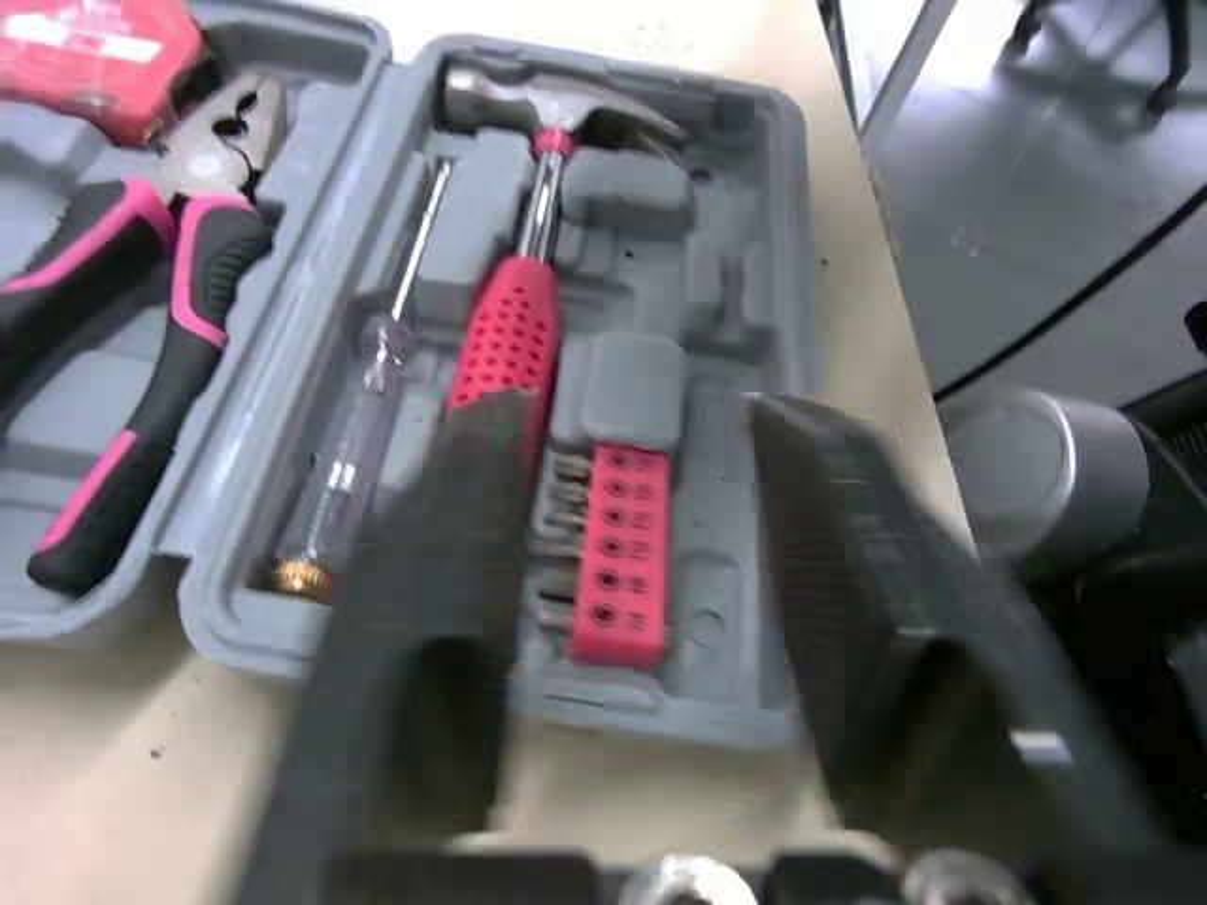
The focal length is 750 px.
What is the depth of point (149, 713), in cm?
13.8
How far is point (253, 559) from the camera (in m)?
0.136
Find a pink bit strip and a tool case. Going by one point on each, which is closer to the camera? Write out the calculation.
Pink bit strip: pixel (119, 447), depth ≈ 14.0 cm
Tool case: pixel (685, 249), depth ≈ 20.5 cm
Comparison: 14.0 < 20.5
Closer: pink bit strip
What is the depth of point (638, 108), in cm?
21.3
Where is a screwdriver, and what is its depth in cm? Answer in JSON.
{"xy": [332, 508], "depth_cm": 15.0}
